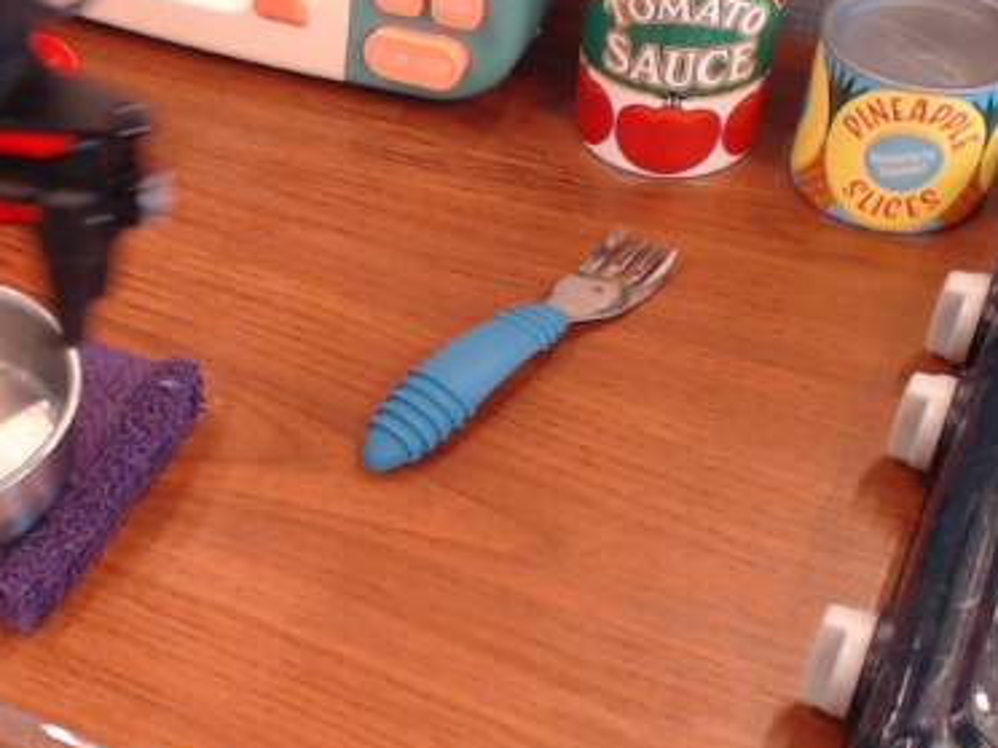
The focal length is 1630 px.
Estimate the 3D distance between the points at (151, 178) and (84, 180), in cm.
1.7
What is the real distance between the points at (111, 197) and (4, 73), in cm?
3.7
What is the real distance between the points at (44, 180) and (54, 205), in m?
0.009
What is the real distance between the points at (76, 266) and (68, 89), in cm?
4.1
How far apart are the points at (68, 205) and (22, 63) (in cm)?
3.9
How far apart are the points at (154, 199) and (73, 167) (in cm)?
2.1
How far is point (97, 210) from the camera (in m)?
0.38
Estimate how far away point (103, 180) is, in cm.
38.1
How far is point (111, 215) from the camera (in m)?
0.39
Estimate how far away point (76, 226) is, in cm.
37.9
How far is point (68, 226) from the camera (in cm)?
38.0
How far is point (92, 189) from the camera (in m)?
0.37
